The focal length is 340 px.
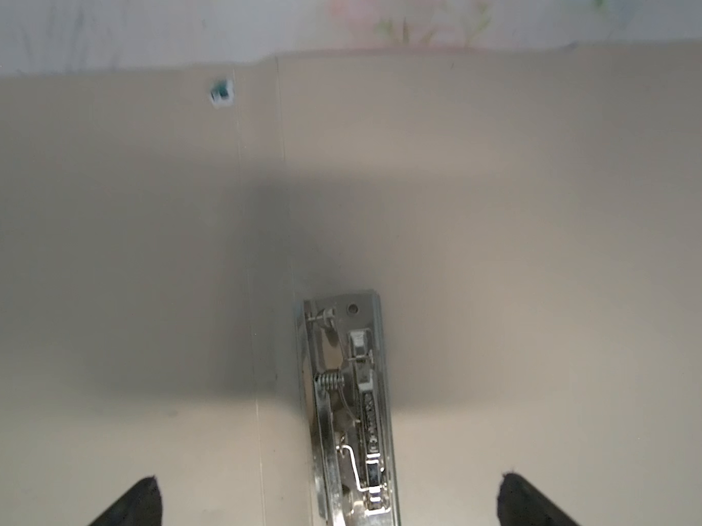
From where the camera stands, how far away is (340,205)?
0.518 feet

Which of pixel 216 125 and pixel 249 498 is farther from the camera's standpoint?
pixel 216 125

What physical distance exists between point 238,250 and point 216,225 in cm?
1.5

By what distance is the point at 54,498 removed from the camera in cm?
12.7

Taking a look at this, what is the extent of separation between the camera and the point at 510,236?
16.6cm

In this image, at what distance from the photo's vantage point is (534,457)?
152 mm

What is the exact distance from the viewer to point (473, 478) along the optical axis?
14.8 cm

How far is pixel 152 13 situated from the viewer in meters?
0.166

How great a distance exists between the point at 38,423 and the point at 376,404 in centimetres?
14.3

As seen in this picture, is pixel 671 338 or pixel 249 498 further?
pixel 671 338

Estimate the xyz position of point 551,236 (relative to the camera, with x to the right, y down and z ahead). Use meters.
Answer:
(0.093, -0.011, 0.168)

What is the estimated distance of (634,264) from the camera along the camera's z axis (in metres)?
0.172

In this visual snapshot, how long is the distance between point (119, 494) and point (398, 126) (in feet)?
0.635

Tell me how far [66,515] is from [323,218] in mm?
158

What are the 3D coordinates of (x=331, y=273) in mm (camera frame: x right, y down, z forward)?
(-9, 5, 152)

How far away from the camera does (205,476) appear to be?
13.5 cm

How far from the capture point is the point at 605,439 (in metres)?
0.157

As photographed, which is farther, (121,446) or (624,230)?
(624,230)

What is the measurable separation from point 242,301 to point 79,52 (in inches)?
5.29

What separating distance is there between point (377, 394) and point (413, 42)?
158 mm

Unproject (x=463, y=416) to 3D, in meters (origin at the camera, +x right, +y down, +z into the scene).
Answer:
(0.049, 0.064, 0.151)
